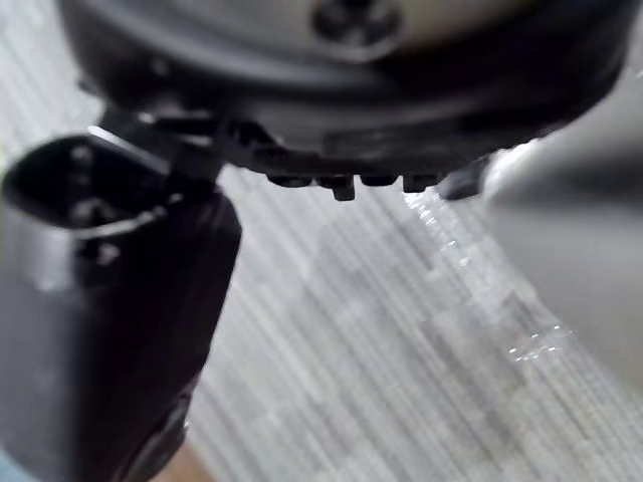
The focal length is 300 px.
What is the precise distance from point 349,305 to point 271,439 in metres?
0.45

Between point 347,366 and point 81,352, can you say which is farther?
point 347,366

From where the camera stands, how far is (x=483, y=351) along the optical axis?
0.60 meters

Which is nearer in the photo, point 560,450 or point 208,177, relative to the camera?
point 208,177

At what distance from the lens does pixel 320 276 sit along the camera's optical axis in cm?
65.0

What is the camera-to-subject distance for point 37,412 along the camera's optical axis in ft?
0.14

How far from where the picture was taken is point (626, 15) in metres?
0.04

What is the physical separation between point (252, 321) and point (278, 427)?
0.29 metres

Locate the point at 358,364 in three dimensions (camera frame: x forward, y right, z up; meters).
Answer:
(0.675, 0.066, -0.258)

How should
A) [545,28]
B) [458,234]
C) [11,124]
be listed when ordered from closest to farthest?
[545,28], [458,234], [11,124]

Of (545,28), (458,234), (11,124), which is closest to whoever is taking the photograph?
(545,28)

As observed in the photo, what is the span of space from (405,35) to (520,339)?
2.218ft

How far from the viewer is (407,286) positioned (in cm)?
61.0

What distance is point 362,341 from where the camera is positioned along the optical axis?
0.66 metres

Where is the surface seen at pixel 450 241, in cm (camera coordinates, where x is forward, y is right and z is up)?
(56.7, 22.9, 1.3)

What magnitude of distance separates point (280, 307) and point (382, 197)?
1.101ft

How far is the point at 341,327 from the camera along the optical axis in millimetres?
667

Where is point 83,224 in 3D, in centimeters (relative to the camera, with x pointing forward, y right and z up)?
(4.2, -3.4, 0.3)

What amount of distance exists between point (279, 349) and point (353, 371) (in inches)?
7.03

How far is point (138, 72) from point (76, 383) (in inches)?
1.82

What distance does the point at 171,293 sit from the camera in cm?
5.3

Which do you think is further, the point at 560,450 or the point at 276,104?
the point at 560,450

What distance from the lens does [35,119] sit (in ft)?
2.64
